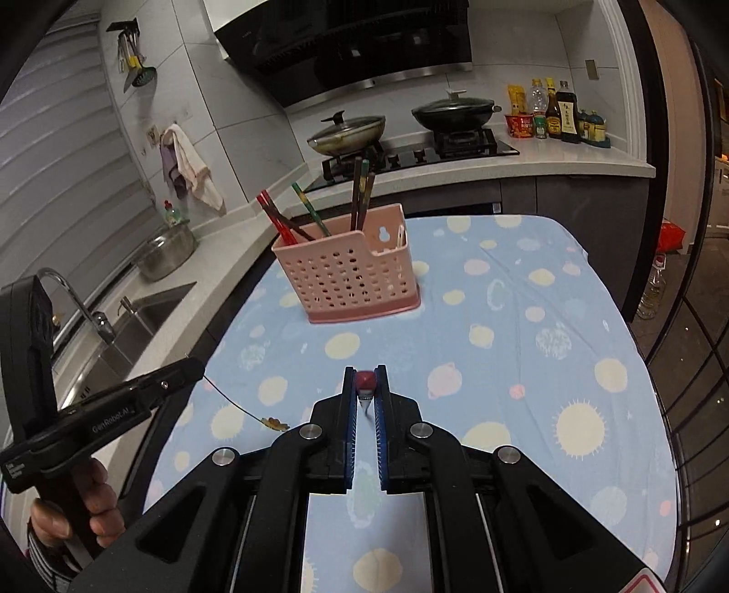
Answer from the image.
the dark red chopstick at (366, 383) observed depth:
0.110 m.
the point at (186, 101) vs the pink perforated utensil basket at (351, 278) closest:
The pink perforated utensil basket at (351, 278).
the point at (428, 67) camera distance:
0.856 m.
the point at (257, 383) observed depth:
0.390 m.
depth reading for the point at (549, 244):
0.444 m.
